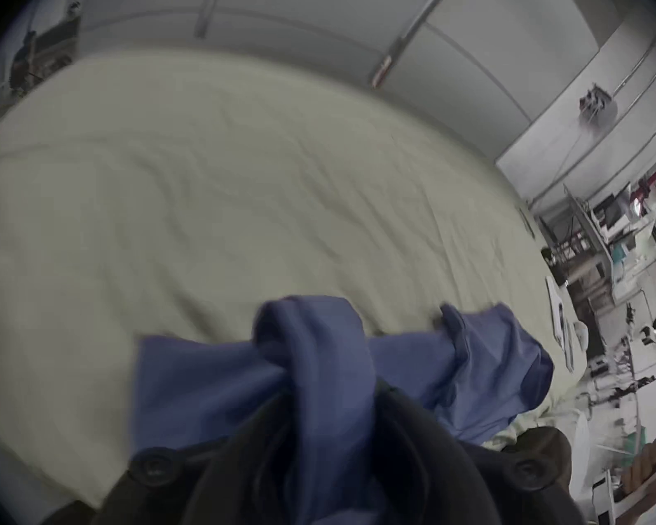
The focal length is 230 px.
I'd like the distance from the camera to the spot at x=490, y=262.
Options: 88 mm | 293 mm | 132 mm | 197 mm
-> 293 mm
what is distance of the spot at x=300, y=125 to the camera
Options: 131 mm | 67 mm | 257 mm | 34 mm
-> 257 mm
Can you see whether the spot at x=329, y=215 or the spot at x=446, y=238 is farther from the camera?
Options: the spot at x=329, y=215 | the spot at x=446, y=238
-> the spot at x=446, y=238
